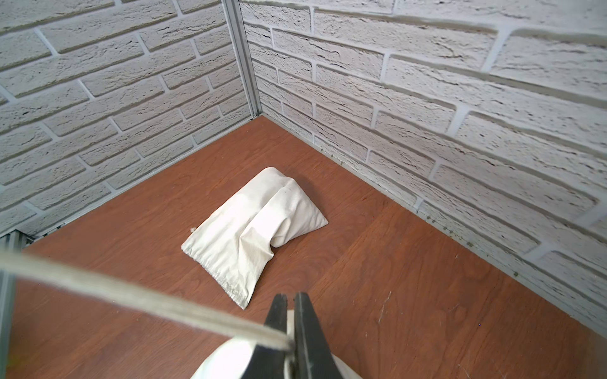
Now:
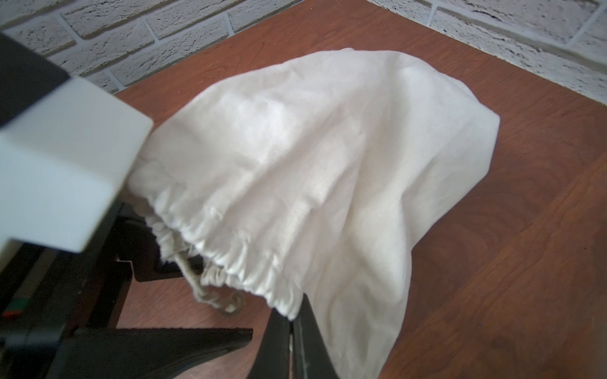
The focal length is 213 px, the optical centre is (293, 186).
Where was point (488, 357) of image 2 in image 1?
hidden
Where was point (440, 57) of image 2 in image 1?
[315, 166]
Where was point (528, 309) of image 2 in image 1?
[329, 300]
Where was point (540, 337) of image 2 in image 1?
[331, 312]
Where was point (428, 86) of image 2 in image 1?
[279, 203]
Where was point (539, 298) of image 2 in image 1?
[334, 295]
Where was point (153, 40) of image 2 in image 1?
[139, 158]
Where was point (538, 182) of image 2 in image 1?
[345, 237]
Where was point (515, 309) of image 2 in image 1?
[324, 302]
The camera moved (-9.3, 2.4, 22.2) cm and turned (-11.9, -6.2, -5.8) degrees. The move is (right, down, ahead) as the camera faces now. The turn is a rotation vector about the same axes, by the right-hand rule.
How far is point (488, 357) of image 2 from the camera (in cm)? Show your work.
Same point in image 1: hidden, so can't triangulate
Estimated depth ≈ 15.2 cm
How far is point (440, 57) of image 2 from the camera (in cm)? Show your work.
Same point in image 1: (315, 166)
Lens distortion: small, but non-square pixels can throw off triangulation
Estimated depth ≈ 32.0 cm
